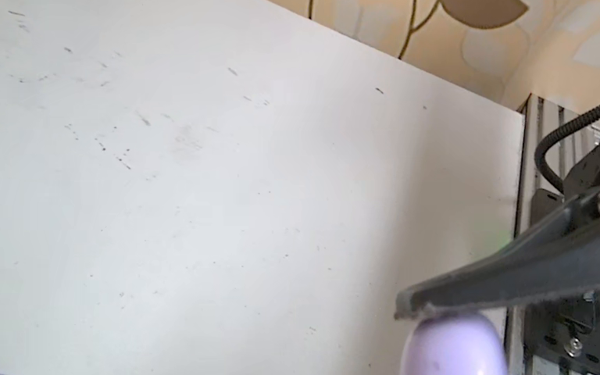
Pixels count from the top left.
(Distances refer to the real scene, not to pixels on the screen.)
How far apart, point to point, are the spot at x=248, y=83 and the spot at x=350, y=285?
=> 24.7 cm
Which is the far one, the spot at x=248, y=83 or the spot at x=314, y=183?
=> the spot at x=248, y=83
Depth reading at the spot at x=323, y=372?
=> 33.3 cm
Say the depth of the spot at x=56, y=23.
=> 55.7 cm
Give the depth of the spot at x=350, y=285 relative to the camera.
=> 38.7 cm
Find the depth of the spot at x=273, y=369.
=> 33.0 cm
